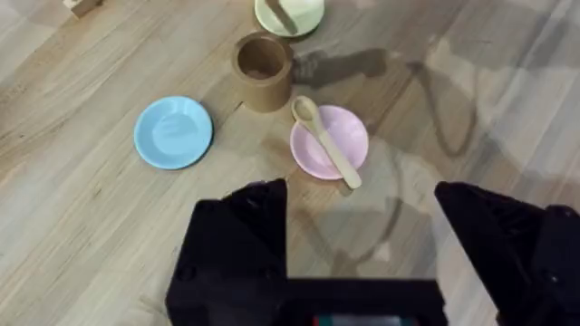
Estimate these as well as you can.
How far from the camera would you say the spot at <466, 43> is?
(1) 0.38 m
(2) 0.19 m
(1)
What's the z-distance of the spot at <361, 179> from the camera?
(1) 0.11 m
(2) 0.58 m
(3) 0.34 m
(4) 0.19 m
(3)
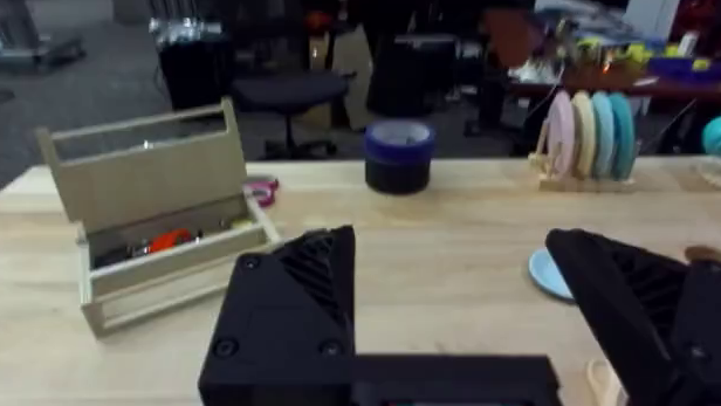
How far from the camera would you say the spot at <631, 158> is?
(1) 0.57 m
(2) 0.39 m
(1)
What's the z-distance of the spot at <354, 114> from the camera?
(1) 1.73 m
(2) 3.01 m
(2)
